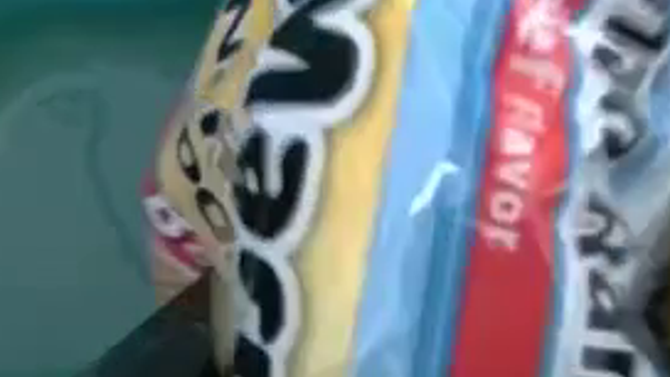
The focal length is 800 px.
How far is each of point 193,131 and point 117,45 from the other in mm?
66

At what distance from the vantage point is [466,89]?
0.066m

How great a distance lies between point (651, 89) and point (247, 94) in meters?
0.035

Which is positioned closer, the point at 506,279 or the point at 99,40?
the point at 506,279

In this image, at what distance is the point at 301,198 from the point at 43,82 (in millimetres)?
101

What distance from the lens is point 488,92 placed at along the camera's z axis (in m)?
0.066

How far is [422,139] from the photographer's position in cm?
6.6

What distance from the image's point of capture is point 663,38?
0.071m

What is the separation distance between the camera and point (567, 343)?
0.212ft

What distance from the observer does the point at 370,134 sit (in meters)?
0.067

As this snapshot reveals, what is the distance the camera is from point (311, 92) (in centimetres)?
7.0

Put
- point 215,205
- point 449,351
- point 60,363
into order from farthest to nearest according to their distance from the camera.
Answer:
point 60,363 > point 215,205 > point 449,351

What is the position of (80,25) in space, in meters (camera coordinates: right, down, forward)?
(-0.049, -0.031, 0.149)

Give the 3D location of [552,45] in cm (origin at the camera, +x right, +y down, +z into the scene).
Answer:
(1.8, -1.2, 6.7)

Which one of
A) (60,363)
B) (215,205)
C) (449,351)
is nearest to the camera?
(449,351)

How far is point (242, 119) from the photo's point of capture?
75mm

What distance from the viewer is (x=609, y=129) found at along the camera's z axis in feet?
0.222

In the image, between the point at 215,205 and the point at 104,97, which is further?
the point at 104,97

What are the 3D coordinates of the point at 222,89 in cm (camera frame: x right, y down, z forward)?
(-1.2, -1.1, 8.8)

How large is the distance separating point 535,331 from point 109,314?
3.91 inches

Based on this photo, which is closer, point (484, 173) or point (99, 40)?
point (484, 173)

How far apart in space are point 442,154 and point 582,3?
0.017 meters
